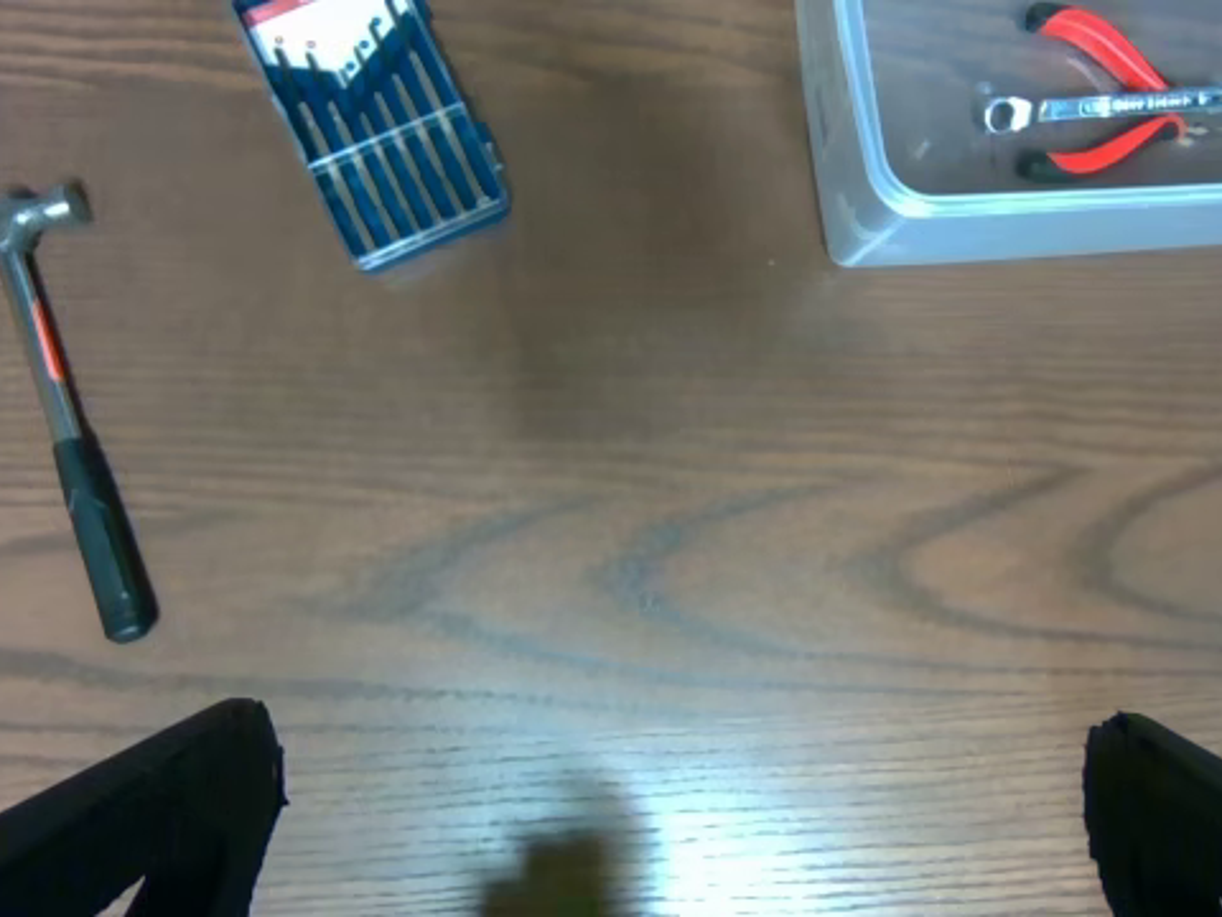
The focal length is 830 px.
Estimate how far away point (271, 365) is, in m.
0.338
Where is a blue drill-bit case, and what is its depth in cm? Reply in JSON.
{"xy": [393, 141], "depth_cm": 34.1}
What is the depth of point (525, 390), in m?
0.348
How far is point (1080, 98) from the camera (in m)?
0.380
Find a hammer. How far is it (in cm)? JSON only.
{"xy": [3, 225], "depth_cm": 32.4}
